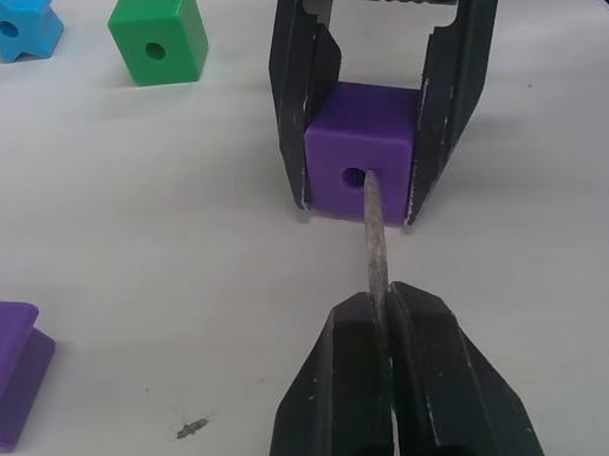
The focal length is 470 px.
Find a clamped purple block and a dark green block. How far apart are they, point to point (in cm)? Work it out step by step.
Clamped purple block: at (361, 168), depth ≈ 13.2 cm
Dark green block: at (157, 32), depth ≈ 18.4 cm
Offset in the image plane ≈ 10.2 cm
Depth offset = 18.4 − 13.2 = 5.2 cm
Total distance = √(offset in the image plane² + depth offset²) = √(10.2² + 5.2²) = 11.4 cm
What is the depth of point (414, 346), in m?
0.07
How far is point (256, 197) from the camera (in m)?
0.15
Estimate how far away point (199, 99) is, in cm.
19.1
